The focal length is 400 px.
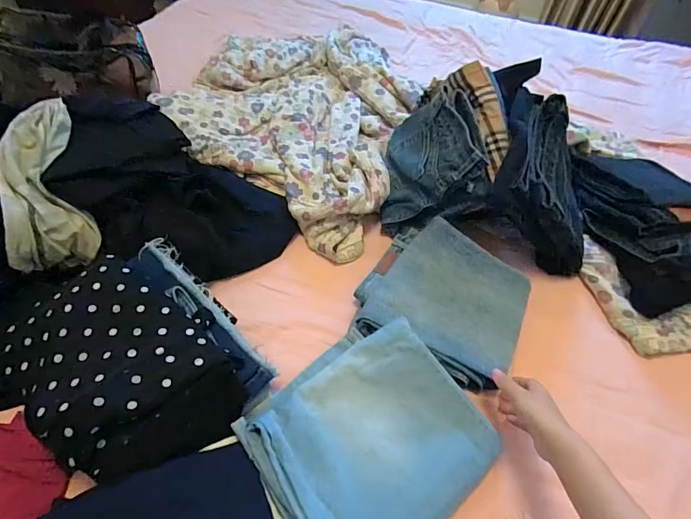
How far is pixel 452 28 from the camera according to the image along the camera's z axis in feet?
4.210

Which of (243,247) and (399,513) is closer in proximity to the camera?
(399,513)

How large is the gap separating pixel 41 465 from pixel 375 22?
4.393 feet

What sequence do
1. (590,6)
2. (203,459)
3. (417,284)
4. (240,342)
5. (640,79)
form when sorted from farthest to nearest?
(590,6) > (640,79) > (417,284) > (240,342) > (203,459)

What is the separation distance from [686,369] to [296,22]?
1.289 m

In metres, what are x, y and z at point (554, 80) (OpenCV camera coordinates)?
(0.587, -0.504, 1.132)

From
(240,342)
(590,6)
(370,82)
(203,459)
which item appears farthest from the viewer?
(590,6)

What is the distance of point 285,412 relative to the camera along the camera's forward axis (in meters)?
0.528

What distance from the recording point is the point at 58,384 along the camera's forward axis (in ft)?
1.433

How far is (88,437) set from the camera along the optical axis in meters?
0.412

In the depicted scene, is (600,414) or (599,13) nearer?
(600,414)

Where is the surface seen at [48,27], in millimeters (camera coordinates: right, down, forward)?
(-658, -515, 892)

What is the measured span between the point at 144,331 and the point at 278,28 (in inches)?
42.42

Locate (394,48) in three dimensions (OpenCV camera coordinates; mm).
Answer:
(144, -620, 1181)

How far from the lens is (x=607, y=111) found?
1060mm

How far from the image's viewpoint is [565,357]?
2.115ft

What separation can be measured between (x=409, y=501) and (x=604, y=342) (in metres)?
0.409

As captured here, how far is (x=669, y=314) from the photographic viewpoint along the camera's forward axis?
650 mm

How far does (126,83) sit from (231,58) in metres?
0.277

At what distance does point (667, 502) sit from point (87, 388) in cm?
70.3

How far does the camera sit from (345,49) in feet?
3.497

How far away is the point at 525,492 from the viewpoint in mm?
504
